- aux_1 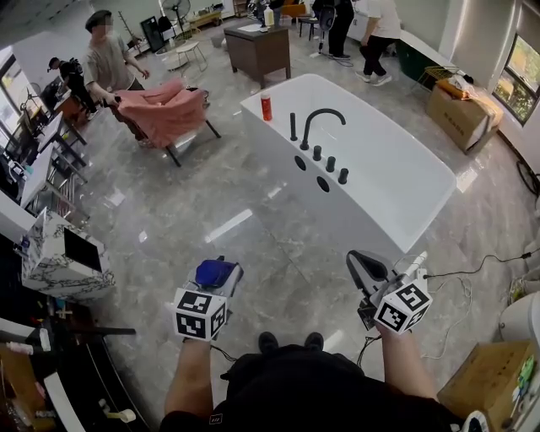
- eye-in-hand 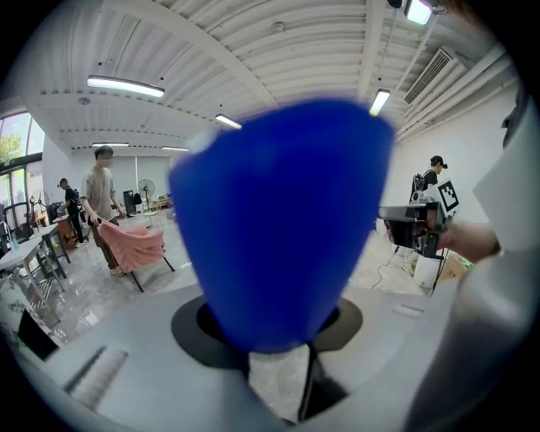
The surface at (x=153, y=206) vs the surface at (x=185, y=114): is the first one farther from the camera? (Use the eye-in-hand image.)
Yes
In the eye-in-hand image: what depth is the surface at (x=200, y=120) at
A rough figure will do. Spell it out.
Two hundred seventy-eight centimetres
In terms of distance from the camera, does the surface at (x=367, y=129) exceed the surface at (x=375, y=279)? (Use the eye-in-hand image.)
No
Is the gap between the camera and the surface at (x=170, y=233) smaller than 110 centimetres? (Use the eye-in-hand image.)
No
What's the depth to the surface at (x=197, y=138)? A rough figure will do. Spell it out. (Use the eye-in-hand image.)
Four hundred five centimetres
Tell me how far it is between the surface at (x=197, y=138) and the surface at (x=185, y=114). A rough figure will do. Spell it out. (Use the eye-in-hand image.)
One hundred eighty-six centimetres
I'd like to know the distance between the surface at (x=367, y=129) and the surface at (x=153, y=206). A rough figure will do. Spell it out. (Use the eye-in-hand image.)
Six hundred thirty-three centimetres
